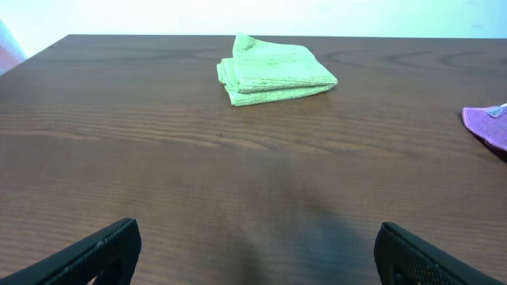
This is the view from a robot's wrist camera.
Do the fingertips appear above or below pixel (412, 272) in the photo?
above
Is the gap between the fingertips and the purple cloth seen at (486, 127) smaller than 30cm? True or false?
false
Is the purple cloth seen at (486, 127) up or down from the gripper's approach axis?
down
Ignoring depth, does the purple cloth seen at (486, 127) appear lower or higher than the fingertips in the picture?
higher
